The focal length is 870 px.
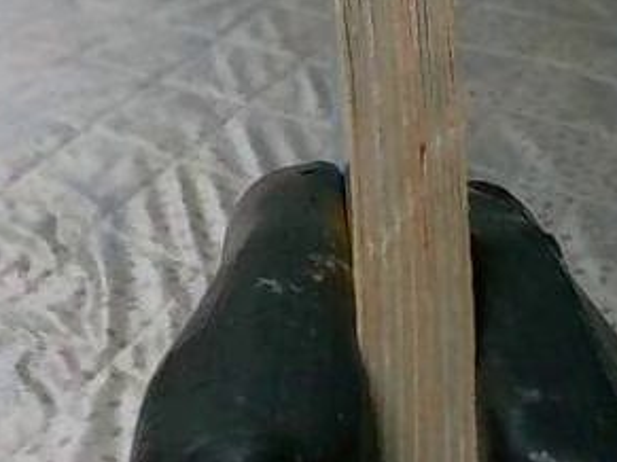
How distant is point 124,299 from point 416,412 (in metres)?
0.534

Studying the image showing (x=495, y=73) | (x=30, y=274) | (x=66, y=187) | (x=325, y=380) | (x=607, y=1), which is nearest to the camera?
(x=325, y=380)

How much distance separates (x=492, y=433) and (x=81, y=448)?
1.535ft

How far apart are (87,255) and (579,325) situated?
1.894 feet

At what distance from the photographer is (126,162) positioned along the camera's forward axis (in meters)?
0.700

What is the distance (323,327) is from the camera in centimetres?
6.5

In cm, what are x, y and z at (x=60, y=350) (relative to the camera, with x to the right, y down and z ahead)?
(-15.4, 7.4, 55.1)

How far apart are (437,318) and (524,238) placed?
1.4 cm

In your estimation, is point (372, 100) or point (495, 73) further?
point (495, 73)

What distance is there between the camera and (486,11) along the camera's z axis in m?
0.888

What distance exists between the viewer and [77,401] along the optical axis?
0.520 metres

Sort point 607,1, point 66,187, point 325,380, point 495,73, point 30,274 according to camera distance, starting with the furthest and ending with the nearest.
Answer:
point 607,1, point 495,73, point 66,187, point 30,274, point 325,380

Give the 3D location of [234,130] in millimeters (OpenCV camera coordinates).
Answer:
(-63, -85, 730)

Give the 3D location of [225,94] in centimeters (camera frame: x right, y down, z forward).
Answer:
(-7.4, -12.3, 77.2)

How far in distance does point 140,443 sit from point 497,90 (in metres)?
0.744

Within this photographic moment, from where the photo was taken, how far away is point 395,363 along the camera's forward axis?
65mm

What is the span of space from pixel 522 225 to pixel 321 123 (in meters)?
0.663

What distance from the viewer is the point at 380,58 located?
0.069 metres

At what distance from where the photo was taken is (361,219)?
0.067 metres

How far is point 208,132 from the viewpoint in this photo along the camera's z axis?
2.390ft

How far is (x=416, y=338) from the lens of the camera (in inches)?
2.55

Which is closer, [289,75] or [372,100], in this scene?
[372,100]

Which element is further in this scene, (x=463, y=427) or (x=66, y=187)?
(x=66, y=187)
